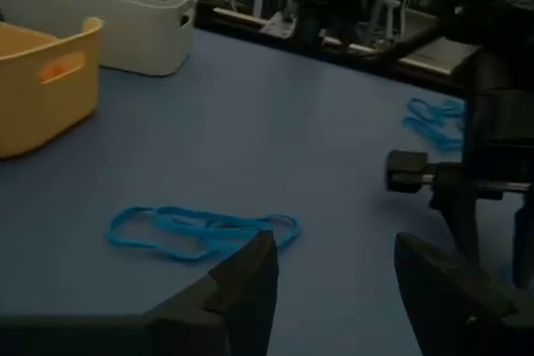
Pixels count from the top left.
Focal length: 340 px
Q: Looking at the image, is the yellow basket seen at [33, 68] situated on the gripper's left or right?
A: left
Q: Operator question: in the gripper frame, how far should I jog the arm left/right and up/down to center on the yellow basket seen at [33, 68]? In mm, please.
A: 196 millimeters to the left / 56 millimeters up
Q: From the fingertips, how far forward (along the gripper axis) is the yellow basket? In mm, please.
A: 142 millimeters
